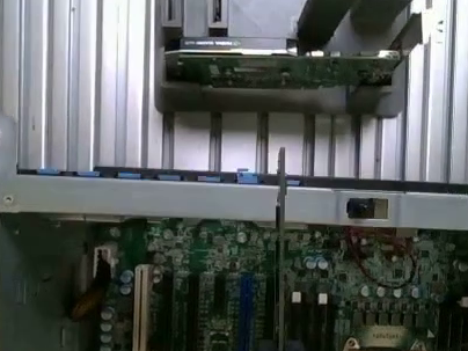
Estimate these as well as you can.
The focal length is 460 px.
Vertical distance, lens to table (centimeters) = 38.2
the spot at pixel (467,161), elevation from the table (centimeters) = 0.0
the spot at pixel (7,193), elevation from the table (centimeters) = 16.9
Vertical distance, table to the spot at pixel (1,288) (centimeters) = 16.0
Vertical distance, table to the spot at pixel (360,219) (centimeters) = 16.8
